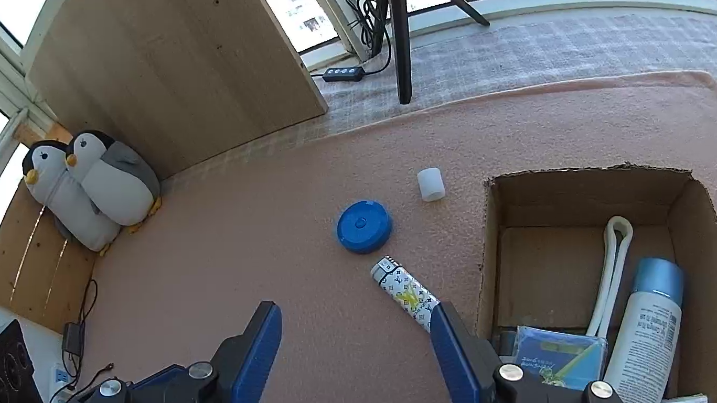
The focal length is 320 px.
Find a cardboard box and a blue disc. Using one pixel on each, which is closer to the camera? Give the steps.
Cardboard box: pixel (546, 219), depth ≈ 21.4 cm
Blue disc: pixel (363, 228), depth ≈ 28.7 cm
Compare the depths: 21.4 < 28.7
Closer: cardboard box
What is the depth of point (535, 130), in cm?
26.8
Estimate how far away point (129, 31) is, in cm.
32.2
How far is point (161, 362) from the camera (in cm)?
34.1
